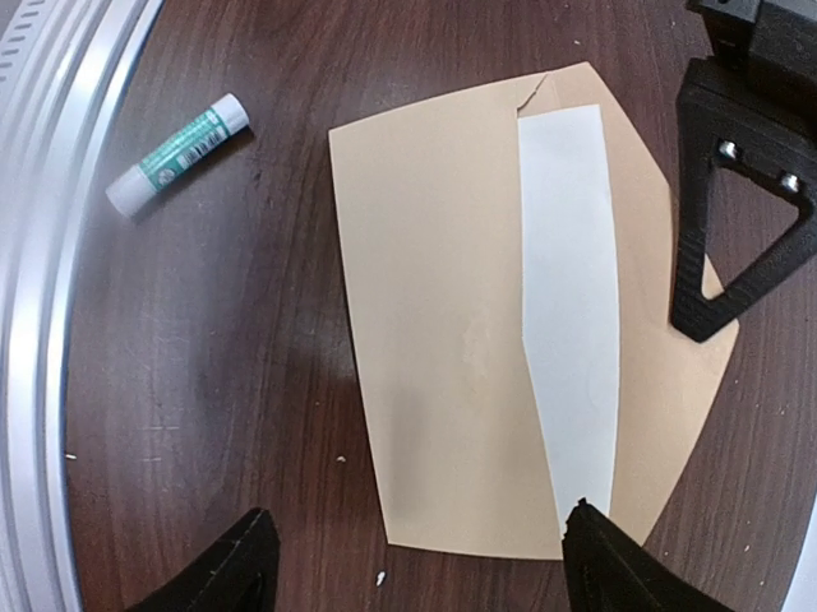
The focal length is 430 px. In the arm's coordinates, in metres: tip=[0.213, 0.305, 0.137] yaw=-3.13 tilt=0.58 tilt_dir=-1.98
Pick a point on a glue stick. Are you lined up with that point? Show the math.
Glue stick: at (225, 117)
Where the gripper would land: (358, 438)
Gap right in the picture ≈ -0.073 m
Gap up in the picture ≈ 0.162 m
Picture right, in the arm's axes = (cos(yaw), sin(yaw)) = (cos(-3.13), sin(-3.13)) = (-1.000, -0.012)
Picture up, in the arm's axes = (-sin(yaw), cos(yaw)) = (0.012, -1.000)
Move = gap right * picture right + gap up * picture up = -0.073 * (-1.000, -0.012) + 0.162 * (0.012, -1.000) = (0.075, -0.161) m
Goal = tip + move = (0.213, 0.305) + (0.075, -0.161) = (0.288, 0.144) m
Length of the move = sqrt(0.075^2 + (-0.161)^2) = 0.178 m
Lined up (within 0.02 m)? 0.178 >= 0.02, so no
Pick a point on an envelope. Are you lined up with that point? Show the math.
Envelope: at (427, 171)
Where the gripper would land: (358, 438)
Gap right in the picture ≈ 0.027 m
Gap up in the picture ≈ 0.127 m
Picture right, in the arm's axes = (cos(yaw), sin(yaw)) = (cos(-3.13), sin(-3.13)) = (-1.000, -0.012)
Picture up, in the arm's axes = (-sin(yaw), cos(yaw)) = (0.012, -1.000)
Move = gap right * picture right + gap up * picture up = 0.027 * (-1.000, -0.012) + 0.127 * (0.012, -1.000) = (-0.025, -0.127) m
Goal = tip + move = (0.213, 0.305) + (-0.025, -0.127) = (0.188, 0.178) m
Length of the move = sqrt((-0.025)^2 + (-0.127)^2) = 0.129 m
Lined up (within 0.02 m)? 0.129 >= 0.02, so no
